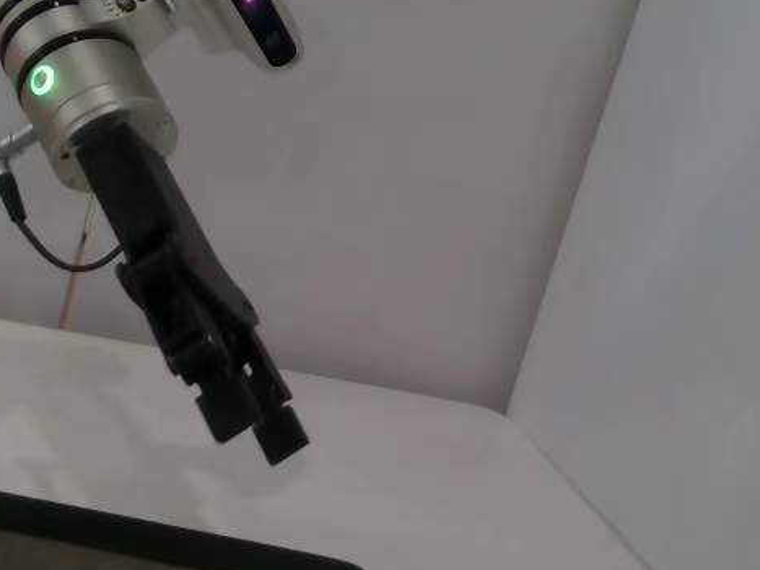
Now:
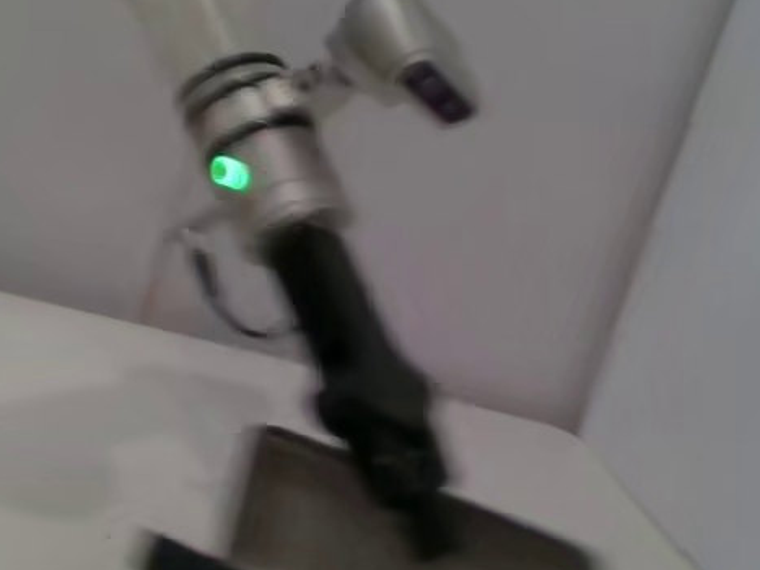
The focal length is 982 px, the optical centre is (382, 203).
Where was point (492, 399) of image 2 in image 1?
[424, 385]
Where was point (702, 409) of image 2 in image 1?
[626, 383]
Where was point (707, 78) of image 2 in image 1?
[619, 57]
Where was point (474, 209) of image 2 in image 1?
[397, 196]
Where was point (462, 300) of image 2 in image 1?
[390, 288]
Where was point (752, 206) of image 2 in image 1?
[666, 180]
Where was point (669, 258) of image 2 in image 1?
[591, 235]
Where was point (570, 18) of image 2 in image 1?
[483, 2]
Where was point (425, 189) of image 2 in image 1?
[347, 179]
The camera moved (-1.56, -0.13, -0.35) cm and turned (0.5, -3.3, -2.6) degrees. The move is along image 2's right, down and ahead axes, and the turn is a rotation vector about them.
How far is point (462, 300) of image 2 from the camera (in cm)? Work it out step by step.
Match in image 1: (390, 288)
Lens distortion: small
Corrected for the turn = (390, 288) rotated by (-0.5, 3.3, 2.6) degrees = (443, 298)
Parallax in x = 443 - 462 = -19 px
Pixels from centre = 443 - 382 = 61 px
Depth = (focal length · move right - pixels from centre · move ahead) / parallax = (982 · (-1.56) - 61 · (-0.35)) / (-19) = (-1531.92 - (-21.35)) / (-19) = -1510.57 / (-19) = 79.5 cm
